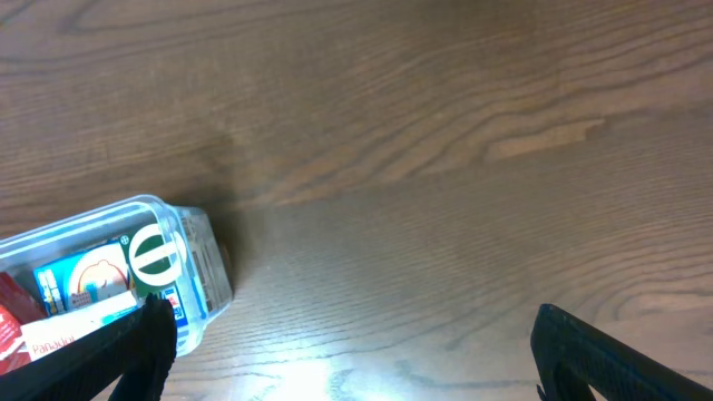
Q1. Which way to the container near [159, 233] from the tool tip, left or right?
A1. Left, no doubt.

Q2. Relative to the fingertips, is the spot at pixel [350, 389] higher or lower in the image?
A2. In the image, the spot at pixel [350, 389] appears lower than the fingertips.

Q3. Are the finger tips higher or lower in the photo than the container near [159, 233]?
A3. In the photo, the finger tips appear lower than the container near [159, 233].

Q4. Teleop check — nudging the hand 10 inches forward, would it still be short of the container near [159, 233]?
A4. no

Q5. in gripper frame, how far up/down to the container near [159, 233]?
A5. Go 3.4 inches down.

